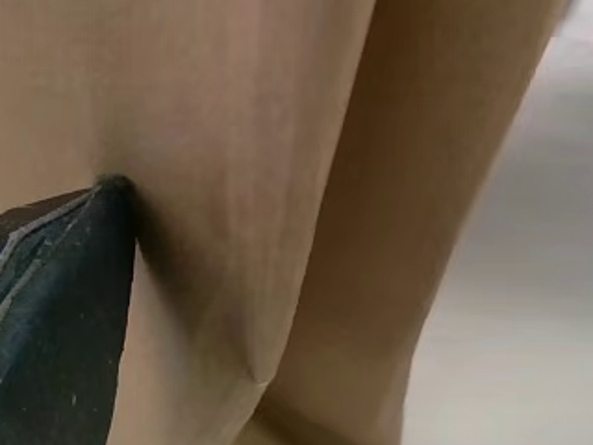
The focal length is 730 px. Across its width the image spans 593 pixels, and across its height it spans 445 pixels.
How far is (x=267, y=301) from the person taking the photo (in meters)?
0.086

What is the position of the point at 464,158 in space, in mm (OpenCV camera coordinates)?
(20, -8, 86)

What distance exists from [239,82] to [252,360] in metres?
0.037

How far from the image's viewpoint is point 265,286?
0.276 feet

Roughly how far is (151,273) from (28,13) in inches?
1.42

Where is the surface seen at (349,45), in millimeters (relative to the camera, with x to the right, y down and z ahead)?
(5, -15, 63)

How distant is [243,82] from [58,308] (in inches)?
1.08

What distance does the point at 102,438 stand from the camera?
0.081m

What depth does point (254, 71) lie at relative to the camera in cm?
6.8

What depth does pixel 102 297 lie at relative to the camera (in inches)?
3.19

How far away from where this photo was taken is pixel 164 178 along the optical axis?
3.39 inches

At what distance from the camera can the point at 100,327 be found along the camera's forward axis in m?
0.081

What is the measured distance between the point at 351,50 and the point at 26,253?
1.43 inches

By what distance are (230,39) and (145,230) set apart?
33 mm

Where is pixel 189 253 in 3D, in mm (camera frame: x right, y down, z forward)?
(-13, 4, 89)

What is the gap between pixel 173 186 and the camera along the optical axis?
0.085m

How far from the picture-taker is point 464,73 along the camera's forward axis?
3.07 inches
